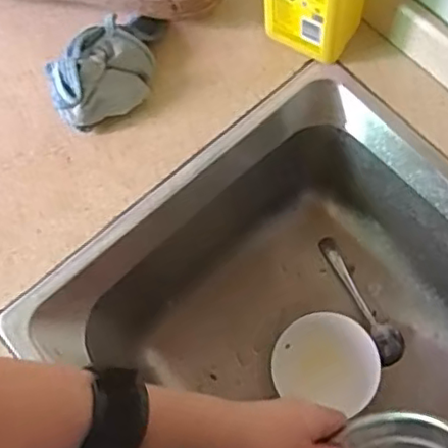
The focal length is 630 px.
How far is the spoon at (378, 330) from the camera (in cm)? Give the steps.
Edge pixels: (329, 237), (396, 362)
Physical size parallel to the image plane ≈ 16.9 cm
Size in the image = √((396 - 329)² + (362 - 237)²) = 142 px
Distance = focal length × physical size / size in the image = 630 × 16.9 / 142 = 75.0 cm
